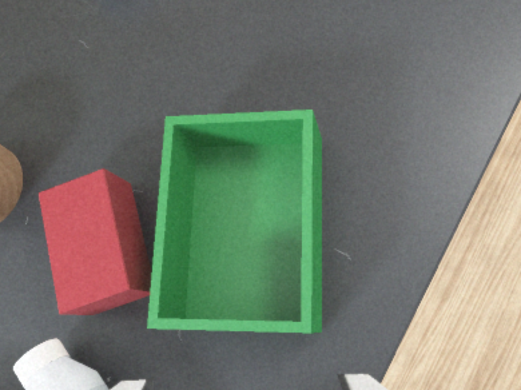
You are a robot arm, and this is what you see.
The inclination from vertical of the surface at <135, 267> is 0°.
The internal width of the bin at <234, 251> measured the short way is 8.1 centimetres.
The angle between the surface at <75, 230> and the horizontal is 0°.
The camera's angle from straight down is 18°.
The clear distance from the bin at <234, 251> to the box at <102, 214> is 1.7 centimetres.
